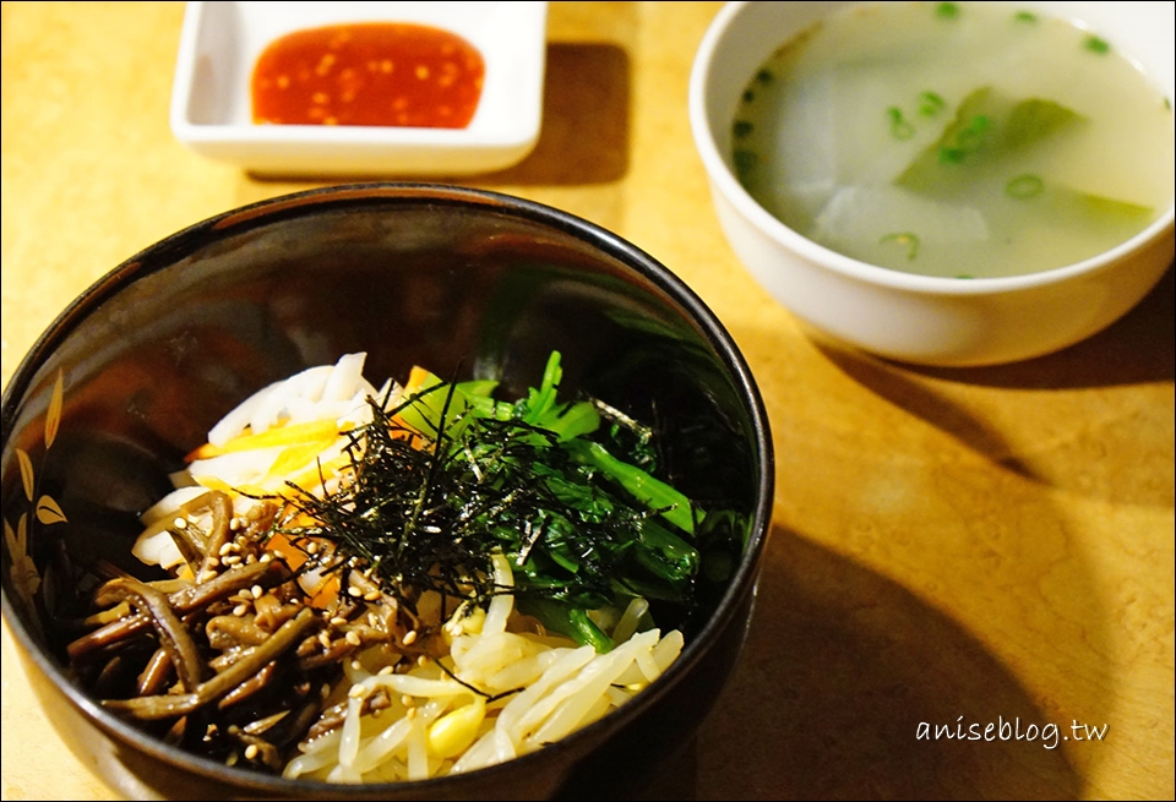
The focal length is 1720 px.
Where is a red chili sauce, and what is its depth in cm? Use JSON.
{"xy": [370, 76], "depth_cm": 46.3}
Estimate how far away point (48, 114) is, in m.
0.456
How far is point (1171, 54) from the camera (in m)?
0.425
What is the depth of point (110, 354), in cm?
32.6
